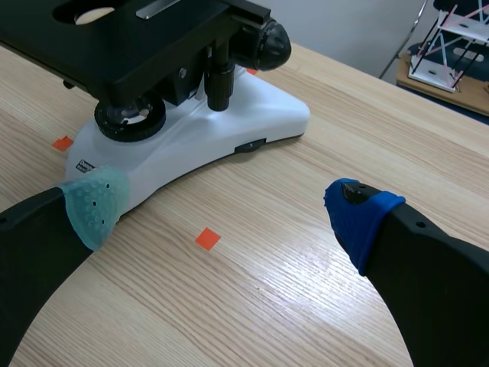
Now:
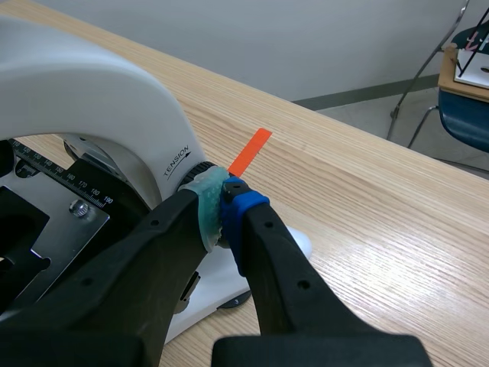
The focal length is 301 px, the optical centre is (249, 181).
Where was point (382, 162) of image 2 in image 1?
[358, 84]
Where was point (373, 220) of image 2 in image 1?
[351, 116]
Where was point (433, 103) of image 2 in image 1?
hidden
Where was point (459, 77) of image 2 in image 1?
[412, 74]
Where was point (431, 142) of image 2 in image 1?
hidden
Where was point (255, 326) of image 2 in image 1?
[262, 171]
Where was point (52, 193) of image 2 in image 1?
out of view
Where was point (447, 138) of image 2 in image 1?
hidden
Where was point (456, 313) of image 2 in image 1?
[410, 174]
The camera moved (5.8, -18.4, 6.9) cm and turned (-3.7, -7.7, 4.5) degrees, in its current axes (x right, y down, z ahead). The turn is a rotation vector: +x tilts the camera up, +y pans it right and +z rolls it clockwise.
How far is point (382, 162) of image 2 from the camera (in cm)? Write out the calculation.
In image 1: (358, 84)
Lens distortion: small
Without the rotation = (358, 84) rotated by (3.7, 7.7, -4.5) degrees = (400, 45)
Disparity in y = 45 − 162 = -117 px
Pixels from centre = 45 − 181 = -136 px
Depth = (focal length × move down − pixels from centre × move ahead) ÷ disparity = (301 × (-18.4) − (-136) × 6.9) ÷ (-117) = (-5538.4 − (-938.4)) ÷ (-117) = -4600 ÷ (-117) = 39.3 cm
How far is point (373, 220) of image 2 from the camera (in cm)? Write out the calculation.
In image 1: (351, 116)
Lens distortion: small
Without the rotation = (351, 116) rotated by (3.7, 7.7, -4.5) degrees = (394, 81)
Disparity in y = 81 − 220 = -139 px
Pixels from centre = 81 − 181 = -100 px
Depth = (focal length × move down − pixels from centre × move ahead) ÷ disparity = (301 × (-18.4) − (-100) × 6.9) ÷ (-139) = (-5538.4 − (-690)) ÷ (-139) = -4848.4 ÷ (-139) = 34.9 cm
